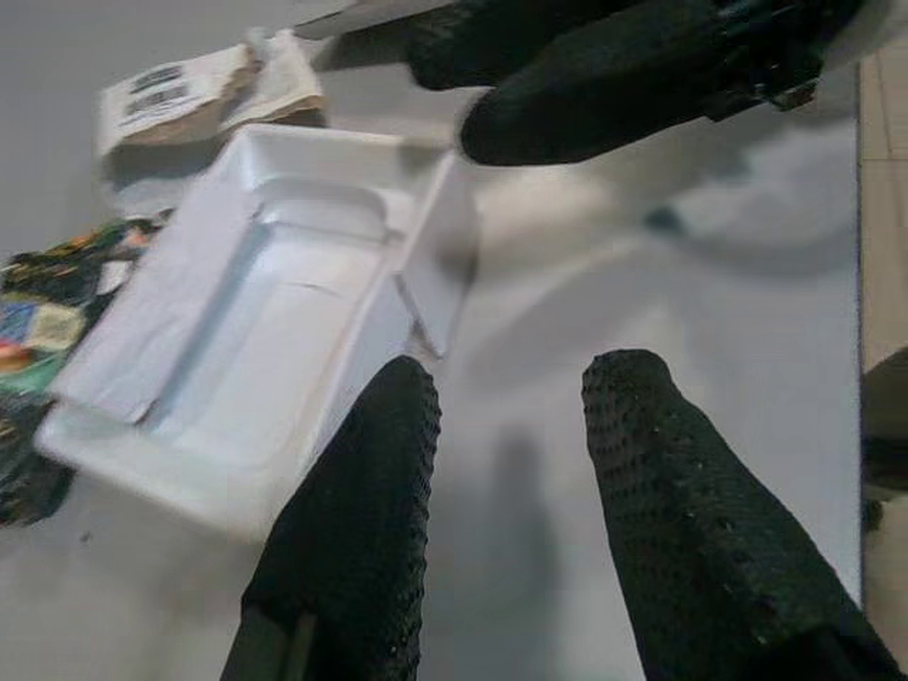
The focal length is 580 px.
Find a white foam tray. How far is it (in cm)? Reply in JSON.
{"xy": [351, 258], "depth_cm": 22.6}
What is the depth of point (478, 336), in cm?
19.8
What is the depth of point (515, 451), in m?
0.177
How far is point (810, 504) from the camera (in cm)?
15.0
